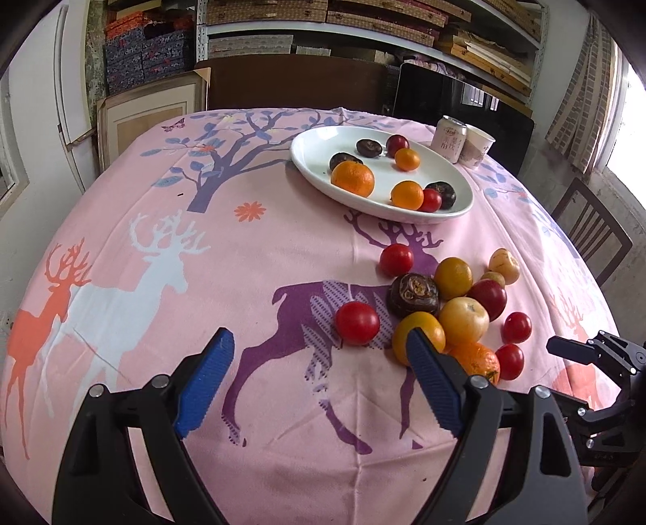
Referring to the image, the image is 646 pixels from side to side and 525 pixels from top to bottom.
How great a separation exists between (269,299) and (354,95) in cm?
113.1

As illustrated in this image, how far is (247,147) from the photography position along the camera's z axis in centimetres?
34.8

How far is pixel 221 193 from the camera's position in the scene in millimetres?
264

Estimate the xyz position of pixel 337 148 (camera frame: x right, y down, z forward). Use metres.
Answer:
(0.028, -0.184, 0.357)

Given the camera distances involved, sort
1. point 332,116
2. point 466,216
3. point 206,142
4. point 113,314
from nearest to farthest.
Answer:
point 113,314
point 466,216
point 206,142
point 332,116

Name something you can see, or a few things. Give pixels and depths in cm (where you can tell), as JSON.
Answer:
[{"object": "wooden chair", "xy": [590, 230]}, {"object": "white plate", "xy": [307, 162]}, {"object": "red tomato", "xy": [357, 323], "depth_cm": 15.6}]

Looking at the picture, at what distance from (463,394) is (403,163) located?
1.102 ft

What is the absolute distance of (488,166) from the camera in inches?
17.52

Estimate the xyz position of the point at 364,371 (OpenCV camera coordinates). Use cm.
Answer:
(3.0, 7.1, 15.5)

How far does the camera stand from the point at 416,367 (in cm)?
9.9

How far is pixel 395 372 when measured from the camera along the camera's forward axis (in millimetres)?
156

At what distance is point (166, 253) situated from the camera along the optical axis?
7.71 inches

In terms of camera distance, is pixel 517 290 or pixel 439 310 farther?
pixel 517 290

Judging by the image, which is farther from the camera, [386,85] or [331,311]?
[386,85]

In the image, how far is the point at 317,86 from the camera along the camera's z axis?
2.968 ft

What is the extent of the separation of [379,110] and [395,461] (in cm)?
126.9

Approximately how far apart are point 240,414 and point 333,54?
1385mm

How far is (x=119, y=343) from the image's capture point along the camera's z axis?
0.13 meters
